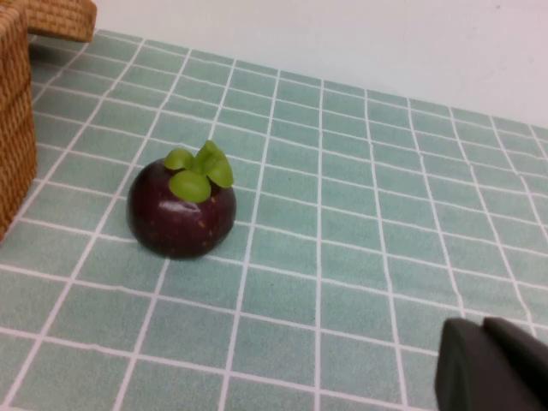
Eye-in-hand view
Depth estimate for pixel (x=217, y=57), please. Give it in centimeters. ~54.1cm
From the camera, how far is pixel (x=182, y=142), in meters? ~0.416m
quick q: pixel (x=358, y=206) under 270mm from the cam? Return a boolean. False
